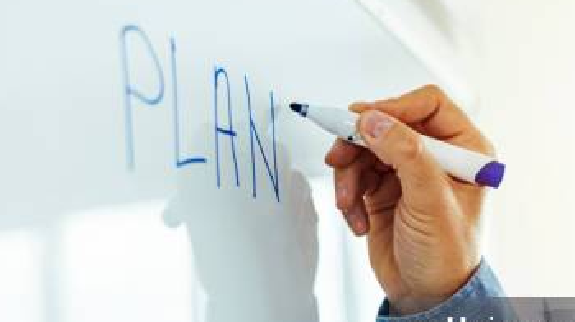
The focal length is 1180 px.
estimated depth of the marker pen at pixel <436, 148> = 0.657 m
